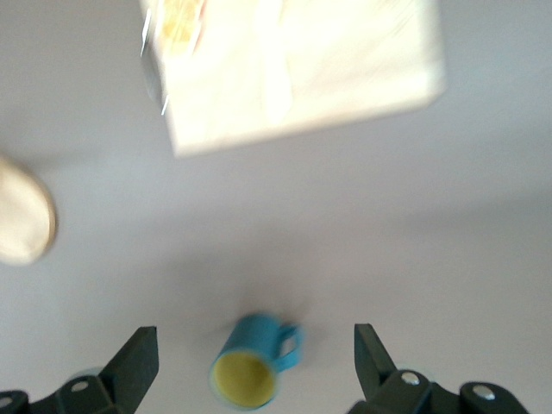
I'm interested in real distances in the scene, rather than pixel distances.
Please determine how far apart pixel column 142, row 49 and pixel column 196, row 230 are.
About 24.4 centimetres
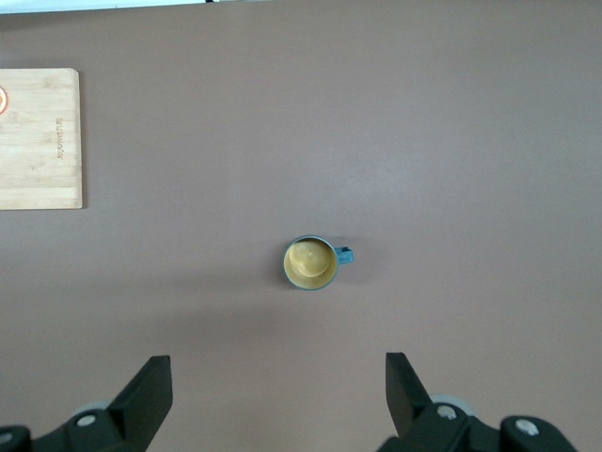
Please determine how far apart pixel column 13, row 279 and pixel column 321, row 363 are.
About 57.4 centimetres
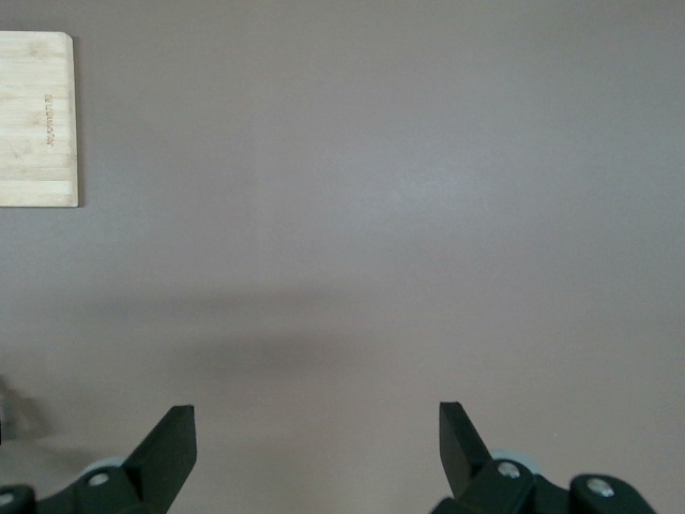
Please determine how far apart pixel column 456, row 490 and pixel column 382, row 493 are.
About 62.3 centimetres
